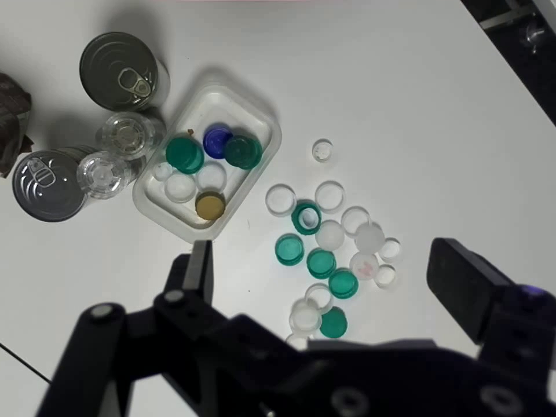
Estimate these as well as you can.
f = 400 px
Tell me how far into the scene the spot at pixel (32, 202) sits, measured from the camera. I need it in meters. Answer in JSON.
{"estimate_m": 0.385}
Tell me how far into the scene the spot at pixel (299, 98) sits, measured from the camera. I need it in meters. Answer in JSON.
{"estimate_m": 0.506}
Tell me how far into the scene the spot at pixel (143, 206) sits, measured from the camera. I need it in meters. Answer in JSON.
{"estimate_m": 0.504}
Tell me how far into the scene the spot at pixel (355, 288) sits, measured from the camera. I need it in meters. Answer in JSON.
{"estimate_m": 0.565}
